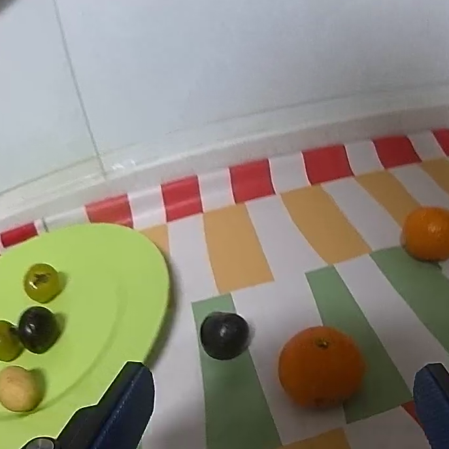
What's the grasp width for the dark plum located at (224, 335)?
a: 13 mm
b: 20 mm
c: 30 mm
d: 9 mm
c
i need the depth for the dark plum located at (224, 335)
a: 149 mm
b: 104 mm
c: 73 mm
d: 212 mm
d
what is distance of the green plate located at (118, 289) to the camera
a: 267 mm
b: 177 mm
a
